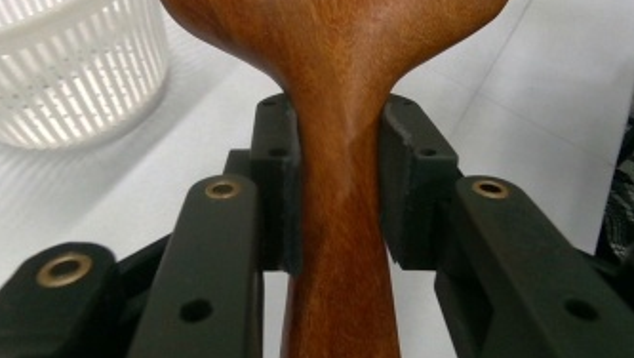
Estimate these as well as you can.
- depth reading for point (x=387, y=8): 8.8 centimeters
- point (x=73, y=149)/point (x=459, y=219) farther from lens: point (x=73, y=149)
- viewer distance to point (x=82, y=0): 17.6 centimeters
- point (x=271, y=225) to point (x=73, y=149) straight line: 21.5 centimeters
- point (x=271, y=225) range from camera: 8.1 centimeters
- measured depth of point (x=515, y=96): 32.0 centimeters
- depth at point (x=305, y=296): 8.7 centimeters
